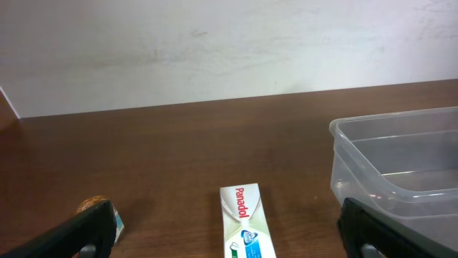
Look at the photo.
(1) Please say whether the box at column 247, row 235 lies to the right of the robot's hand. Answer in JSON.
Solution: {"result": true}
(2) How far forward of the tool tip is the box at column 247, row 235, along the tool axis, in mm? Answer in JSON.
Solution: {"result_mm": 96}
